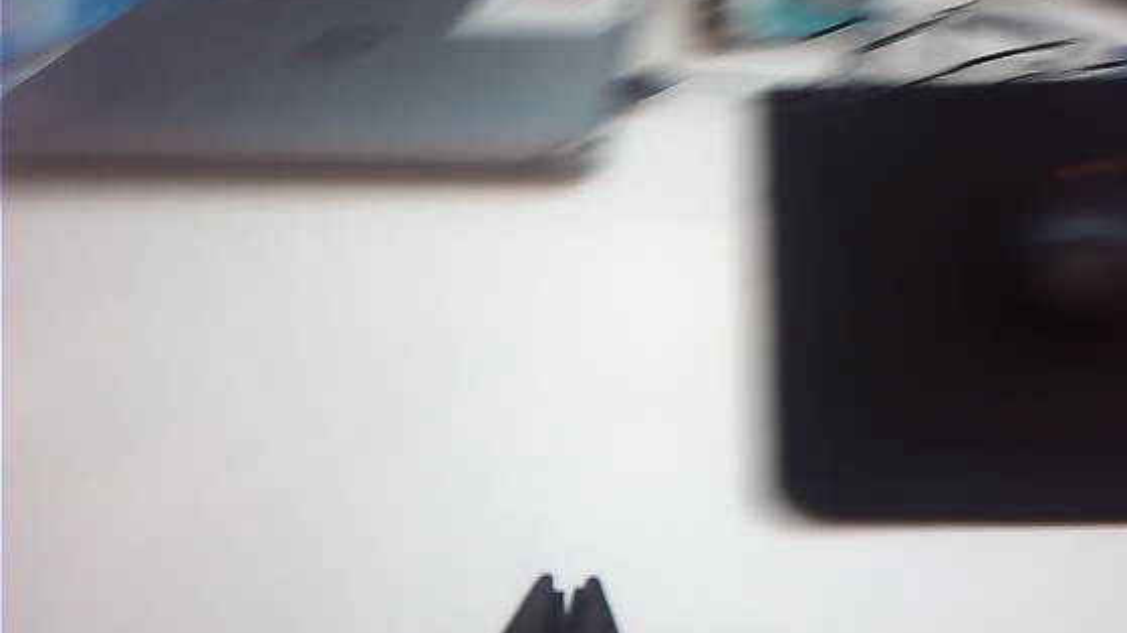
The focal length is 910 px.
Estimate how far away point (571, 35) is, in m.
0.515
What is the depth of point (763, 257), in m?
0.374
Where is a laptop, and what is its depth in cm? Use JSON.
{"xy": [464, 75], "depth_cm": 47.7}
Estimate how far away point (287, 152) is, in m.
0.431
